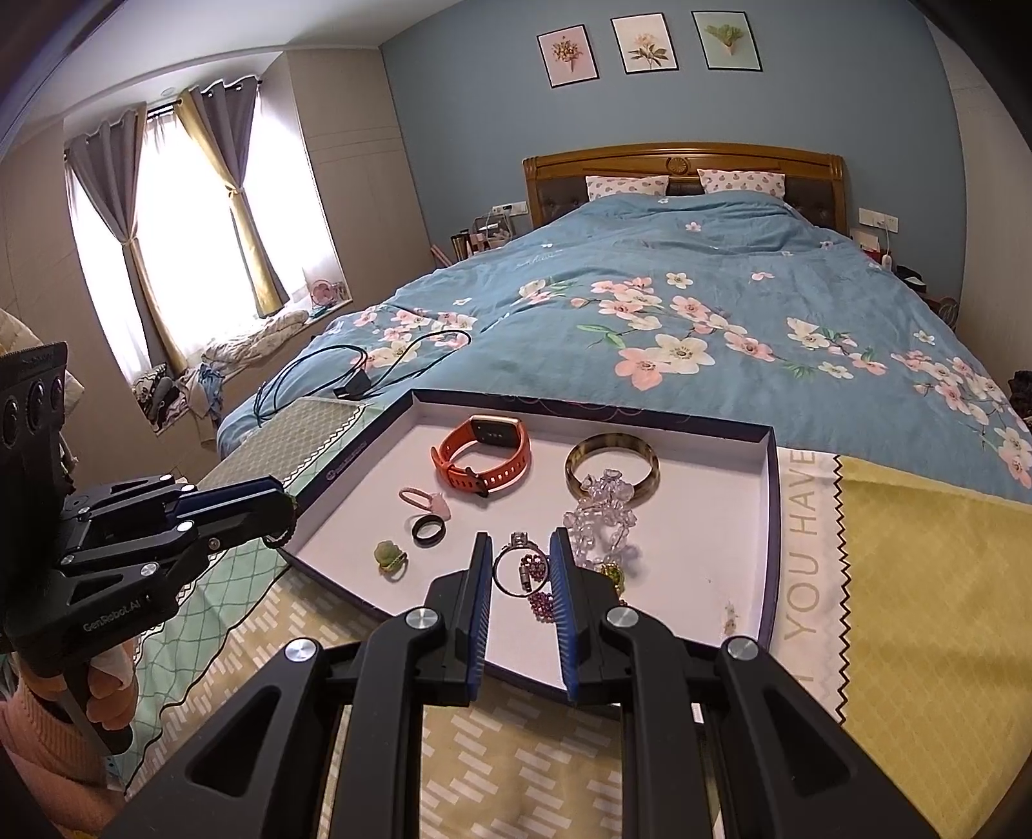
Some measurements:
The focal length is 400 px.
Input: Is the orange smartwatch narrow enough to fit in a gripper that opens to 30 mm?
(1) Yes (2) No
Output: (2) No
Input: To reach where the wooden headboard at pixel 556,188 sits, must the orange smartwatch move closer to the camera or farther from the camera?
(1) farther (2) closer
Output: (1) farther
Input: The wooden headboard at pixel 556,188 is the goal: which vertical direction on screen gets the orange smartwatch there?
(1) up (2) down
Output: (1) up
